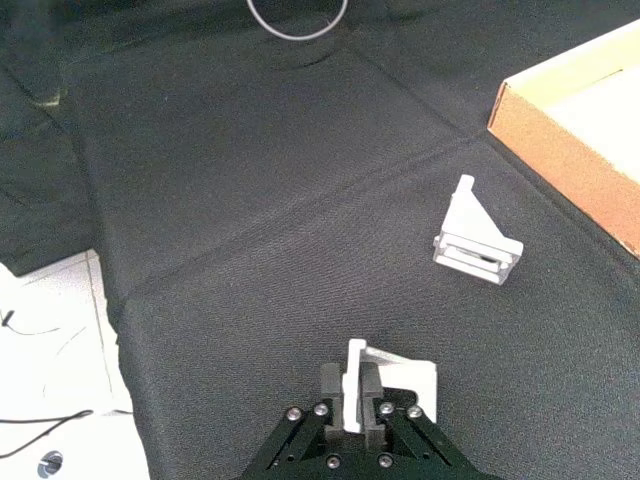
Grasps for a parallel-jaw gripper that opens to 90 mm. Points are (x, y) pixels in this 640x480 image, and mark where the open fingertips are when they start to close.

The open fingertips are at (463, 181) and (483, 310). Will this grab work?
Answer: Yes

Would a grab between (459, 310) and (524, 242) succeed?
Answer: Yes

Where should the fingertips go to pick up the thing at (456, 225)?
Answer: [[423, 217], [530, 266]]

